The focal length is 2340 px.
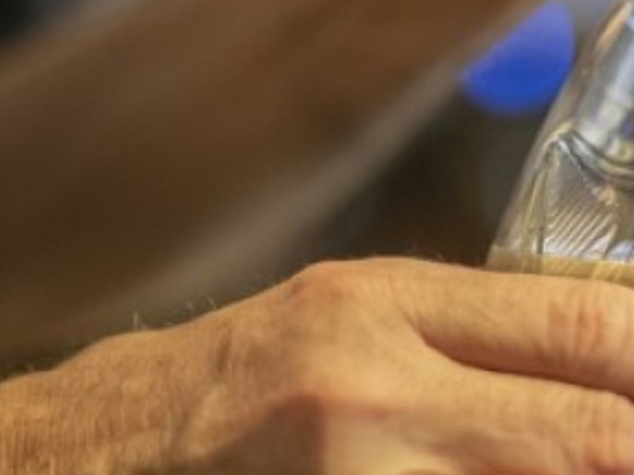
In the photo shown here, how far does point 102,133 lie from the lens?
1.38 m

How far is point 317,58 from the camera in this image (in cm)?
126

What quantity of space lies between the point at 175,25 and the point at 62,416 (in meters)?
0.71

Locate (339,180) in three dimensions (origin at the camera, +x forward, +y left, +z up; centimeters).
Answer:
(136, -1, 3)

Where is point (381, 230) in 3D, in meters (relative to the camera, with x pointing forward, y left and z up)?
(3.93, -0.11, 0.01)

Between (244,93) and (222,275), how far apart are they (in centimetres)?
28

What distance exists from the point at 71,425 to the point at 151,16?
737 millimetres

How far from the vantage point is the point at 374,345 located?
569mm

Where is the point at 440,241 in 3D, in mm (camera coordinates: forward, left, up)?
(3741, -198, -7)

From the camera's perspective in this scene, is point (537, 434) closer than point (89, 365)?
Yes

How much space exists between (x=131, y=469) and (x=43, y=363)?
0.19 metres

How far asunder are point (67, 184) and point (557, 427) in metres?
0.87

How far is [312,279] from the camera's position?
60 cm

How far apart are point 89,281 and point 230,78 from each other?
0.20 metres

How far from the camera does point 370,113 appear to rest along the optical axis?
1.27m

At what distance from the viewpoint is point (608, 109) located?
23.4 inches

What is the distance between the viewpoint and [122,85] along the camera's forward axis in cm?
136

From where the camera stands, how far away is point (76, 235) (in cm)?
142

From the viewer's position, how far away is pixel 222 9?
51.4 inches
